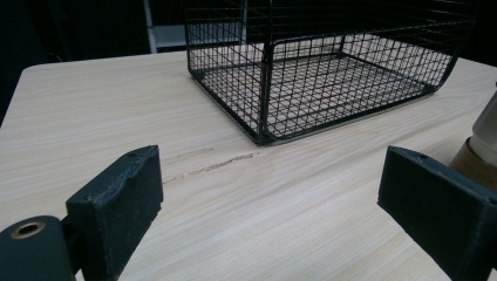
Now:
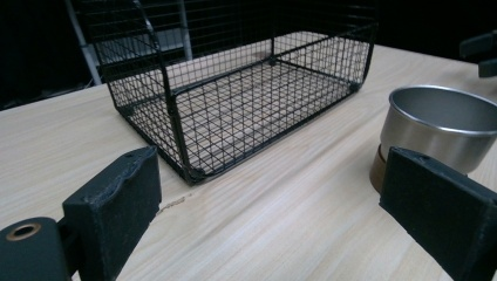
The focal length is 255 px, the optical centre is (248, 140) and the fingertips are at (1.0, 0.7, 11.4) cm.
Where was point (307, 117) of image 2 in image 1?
[378, 107]
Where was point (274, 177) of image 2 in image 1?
[344, 153]
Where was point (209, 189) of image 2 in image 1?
[277, 151]
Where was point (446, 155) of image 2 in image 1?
out of view
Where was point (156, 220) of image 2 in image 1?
[224, 169]
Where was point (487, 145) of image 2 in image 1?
out of view
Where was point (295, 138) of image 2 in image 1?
[365, 124]
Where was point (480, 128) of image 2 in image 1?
out of view
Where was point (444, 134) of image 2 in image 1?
out of view
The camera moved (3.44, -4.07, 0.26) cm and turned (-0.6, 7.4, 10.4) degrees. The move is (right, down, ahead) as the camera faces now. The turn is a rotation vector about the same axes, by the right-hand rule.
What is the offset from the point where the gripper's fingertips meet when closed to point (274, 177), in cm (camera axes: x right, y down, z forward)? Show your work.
In image 1: (344, 153)
Lens distortion: small
Corrected for the turn = (344, 153) rotated by (0.6, -7.4, -10.4) degrees = (309, 136)
Shift in y = 136 - 177 = -41 px
Pixels from centre = 136 - 140 = -4 px
Depth = (focal length × move down - pixels from centre × move ahead) / shift = (255 × (-4.07) - (-4) × 0.26) / (-41) = (-1037.85 - (-1.04)) / (-41) = -1036.81 / (-41) = 25.3 cm
Right of the camera = (x - centre x) × depth / focal length = (274 - 248) × 25.3 / 255 = 2.6 cm
Down from the camera = (y - centre y) × depth / focal length = (177 - 140) × 25.3 / 255 = 3.7 cm
Offset = (right, down, depth) - fingertips = (2.6, 3.7, 25.3) - (1.0, 0.7, 11.4) = (1.6, 3.0, 13.9) cm
Between the fingers? no
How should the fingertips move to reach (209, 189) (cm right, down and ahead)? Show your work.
In image 1: (277, 151)
Lens distortion: small
Corrected for the turn = (277, 151) rotated by (0.6, -7.4, -10.4) degrees = (245, 146)
Shift in y = 146 - 189 = -43 px
Pixels from centre = 146 - 140 = 6 px
Depth = (focal length × move down - pixels from centre × move ahead) / shift = (255 × (-4.07) - 6 × 0.26) / (-43) = (-1037.85 - 1.56) / (-43) = -1039.41 / (-43) = 24.2 cm
Right of the camera = (x - centre x) × depth / focal length = (209 - 248) × 24.2 / 255 = -3.7 cm
Down from the camera = (y - centre y) × depth / focal length = (189 - 140) × 24.2 / 255 = 4.7 cm
Offset = (right, down, depth) - fingertips = (-3.7, 4.7, 24.2) - (1.0, 0.7, 11.4) = (-4.7, 4.0, 12.8) cm
Between the fingers? no
